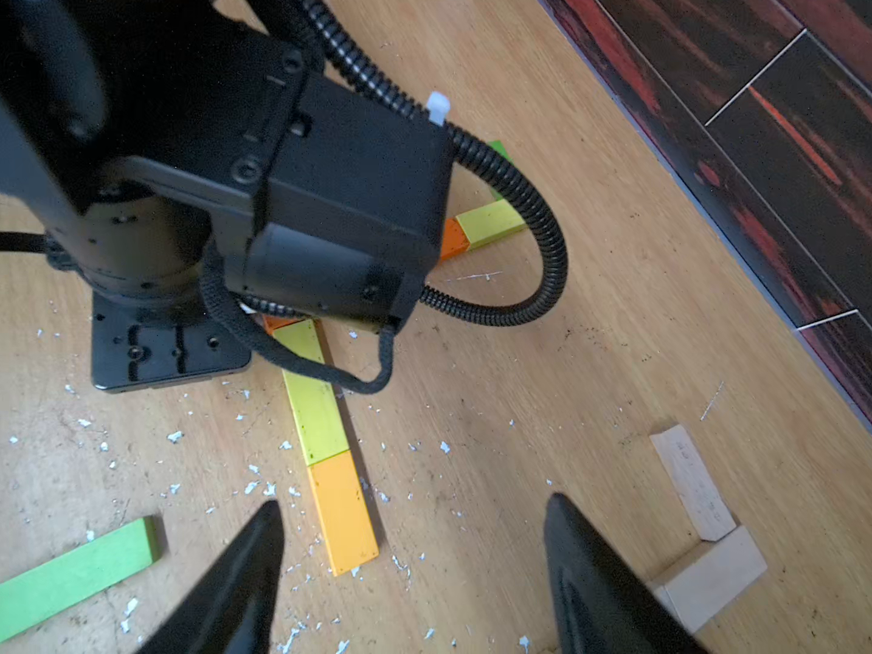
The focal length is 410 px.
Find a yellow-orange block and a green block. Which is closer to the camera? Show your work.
Yellow-orange block: pixel (347, 530), depth: about 25.1 cm
Green block: pixel (64, 581), depth: about 21.5 cm
Comparison: 21.5 < 25.1
Closer to the camera: green block
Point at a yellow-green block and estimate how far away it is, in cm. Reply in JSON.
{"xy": [311, 394], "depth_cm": 27.9}
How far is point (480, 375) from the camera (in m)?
0.33
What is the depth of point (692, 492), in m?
0.32
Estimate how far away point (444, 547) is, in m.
0.27
